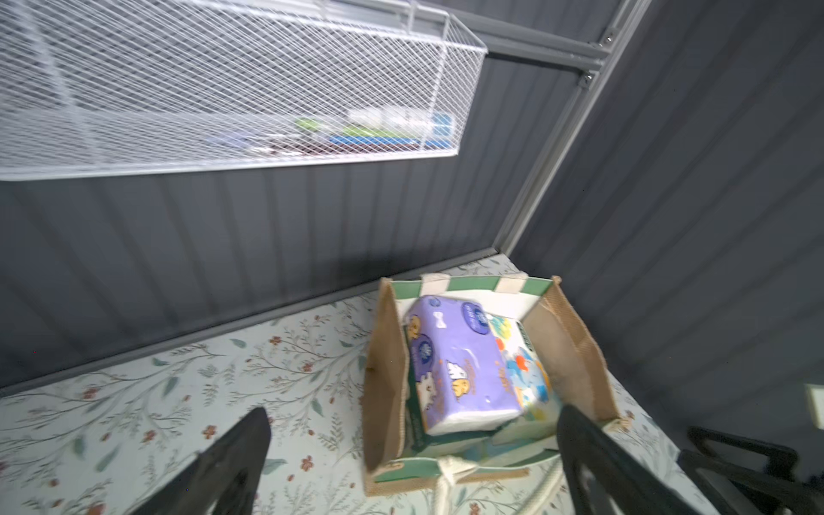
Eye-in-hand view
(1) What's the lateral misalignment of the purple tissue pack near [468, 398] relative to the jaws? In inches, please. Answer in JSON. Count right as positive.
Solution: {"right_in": 2.2}
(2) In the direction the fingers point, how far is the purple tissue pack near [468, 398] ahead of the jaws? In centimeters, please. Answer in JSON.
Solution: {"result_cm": 13.8}
